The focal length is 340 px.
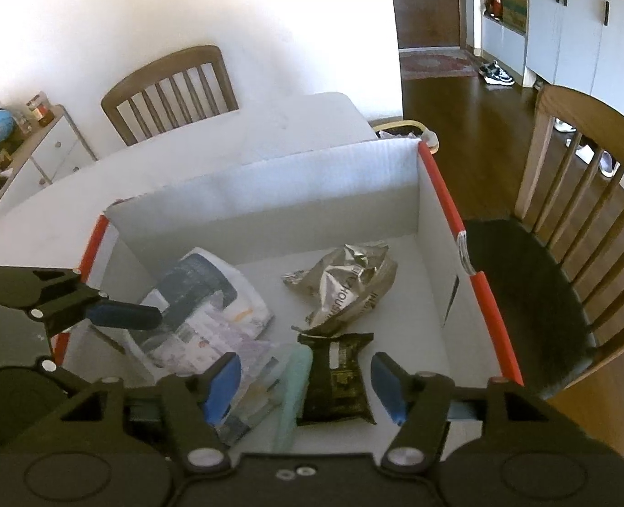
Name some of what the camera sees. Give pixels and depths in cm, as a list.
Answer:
- dark wrapper (337,379): 21.3 cm

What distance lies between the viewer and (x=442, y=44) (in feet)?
7.801

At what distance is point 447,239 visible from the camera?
19.8 cm

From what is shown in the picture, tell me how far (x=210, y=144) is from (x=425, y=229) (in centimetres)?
37.3

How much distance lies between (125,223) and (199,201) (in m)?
0.076

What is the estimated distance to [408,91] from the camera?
2016mm

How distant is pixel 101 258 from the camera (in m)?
0.246

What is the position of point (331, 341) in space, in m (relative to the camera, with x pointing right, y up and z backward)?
(0.014, -0.062, -0.233)

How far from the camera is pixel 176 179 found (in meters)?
0.459

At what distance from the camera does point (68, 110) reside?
1.013 m

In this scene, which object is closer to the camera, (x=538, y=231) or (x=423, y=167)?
(x=423, y=167)

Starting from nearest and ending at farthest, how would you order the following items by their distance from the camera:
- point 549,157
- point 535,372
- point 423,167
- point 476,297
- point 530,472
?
point 530,472, point 476,297, point 423,167, point 535,372, point 549,157

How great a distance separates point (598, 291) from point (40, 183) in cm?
155.7

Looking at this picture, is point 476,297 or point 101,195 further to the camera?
point 101,195

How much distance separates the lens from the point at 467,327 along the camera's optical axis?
0.591 feet

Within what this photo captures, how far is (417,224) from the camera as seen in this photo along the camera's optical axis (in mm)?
297

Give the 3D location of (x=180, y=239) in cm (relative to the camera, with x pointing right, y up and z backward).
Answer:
(-12.0, 1.4, -29.4)

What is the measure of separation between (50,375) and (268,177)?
200mm
